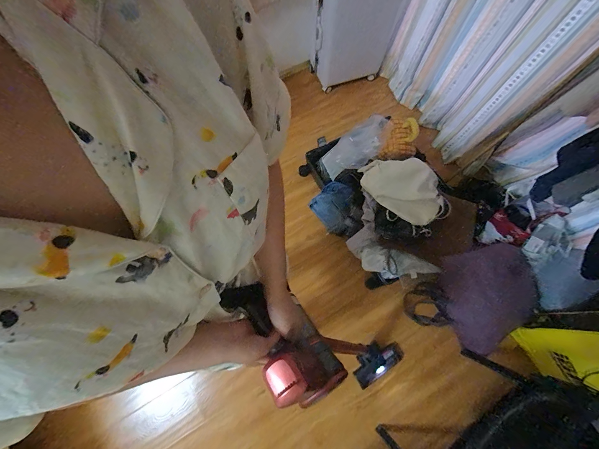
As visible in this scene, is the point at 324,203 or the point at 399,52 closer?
the point at 324,203

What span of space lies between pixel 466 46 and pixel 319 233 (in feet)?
3.991

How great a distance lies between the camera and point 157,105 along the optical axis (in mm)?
179

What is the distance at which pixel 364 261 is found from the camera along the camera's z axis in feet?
4.210

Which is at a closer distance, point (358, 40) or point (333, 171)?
point (333, 171)

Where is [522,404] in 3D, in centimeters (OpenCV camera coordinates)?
(86.3, 69.6, 105.5)

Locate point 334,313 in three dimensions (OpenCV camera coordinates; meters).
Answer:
(0.174, 0.443, 1.356)

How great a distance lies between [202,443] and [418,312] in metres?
1.096

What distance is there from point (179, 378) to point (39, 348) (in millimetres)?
1339

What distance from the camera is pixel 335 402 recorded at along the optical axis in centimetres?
124.0

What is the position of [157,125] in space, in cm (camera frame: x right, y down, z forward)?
(-9.4, -6.5, 18.0)

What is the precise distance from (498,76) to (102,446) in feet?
7.404

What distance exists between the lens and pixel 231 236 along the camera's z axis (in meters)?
0.282

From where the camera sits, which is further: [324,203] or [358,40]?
[358,40]

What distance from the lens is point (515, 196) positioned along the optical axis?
1.365 meters

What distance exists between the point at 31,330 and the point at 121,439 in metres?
1.305

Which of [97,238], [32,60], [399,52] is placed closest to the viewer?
[32,60]

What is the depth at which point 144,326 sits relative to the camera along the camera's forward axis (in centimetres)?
23.7

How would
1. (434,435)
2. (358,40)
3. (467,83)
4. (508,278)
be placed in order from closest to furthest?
(434,435) → (508,278) → (467,83) → (358,40)

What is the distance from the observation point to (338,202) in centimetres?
135.4

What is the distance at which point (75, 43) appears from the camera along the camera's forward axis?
138 millimetres

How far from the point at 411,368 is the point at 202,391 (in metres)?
0.974

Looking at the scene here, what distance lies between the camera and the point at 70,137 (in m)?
0.158
